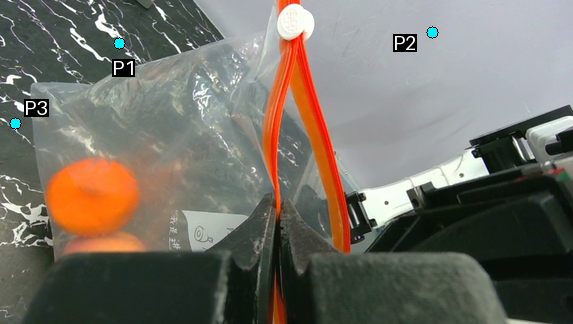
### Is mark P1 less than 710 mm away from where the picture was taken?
Yes

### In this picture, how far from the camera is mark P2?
I'd estimate 553 mm.

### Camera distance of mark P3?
Roughly 302 mm from the viewpoint.

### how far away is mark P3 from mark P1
Around 193 mm, point to point.

